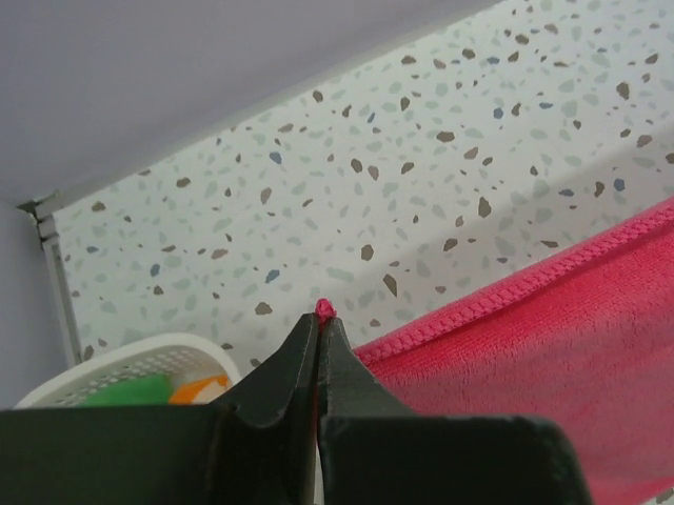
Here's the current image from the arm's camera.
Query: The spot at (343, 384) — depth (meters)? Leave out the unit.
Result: 0.085
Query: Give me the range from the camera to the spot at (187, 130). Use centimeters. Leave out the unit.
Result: 54.2
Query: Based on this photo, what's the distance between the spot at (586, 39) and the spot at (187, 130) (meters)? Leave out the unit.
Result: 0.526
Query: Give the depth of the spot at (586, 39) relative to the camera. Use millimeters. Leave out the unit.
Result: 514
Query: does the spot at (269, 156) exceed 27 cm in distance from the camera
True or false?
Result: true
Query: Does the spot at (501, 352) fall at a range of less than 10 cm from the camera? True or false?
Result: false
